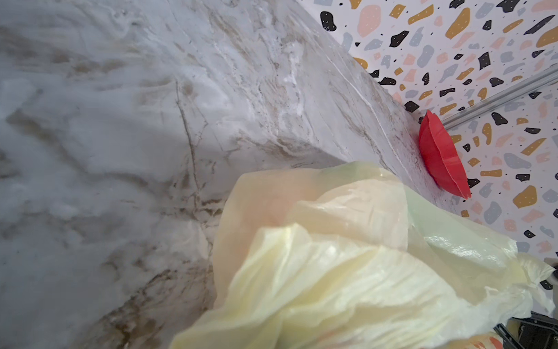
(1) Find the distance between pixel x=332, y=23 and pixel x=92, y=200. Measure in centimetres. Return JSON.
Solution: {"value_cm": 51.5}
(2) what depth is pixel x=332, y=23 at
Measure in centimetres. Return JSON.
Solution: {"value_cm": 47.8}
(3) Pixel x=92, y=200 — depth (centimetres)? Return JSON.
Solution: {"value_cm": 13.4}
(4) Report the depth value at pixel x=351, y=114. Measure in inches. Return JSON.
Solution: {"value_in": 15.4}
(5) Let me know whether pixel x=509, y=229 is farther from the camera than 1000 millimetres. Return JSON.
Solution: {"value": false}
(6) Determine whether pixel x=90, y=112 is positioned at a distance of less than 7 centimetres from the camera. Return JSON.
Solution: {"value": false}
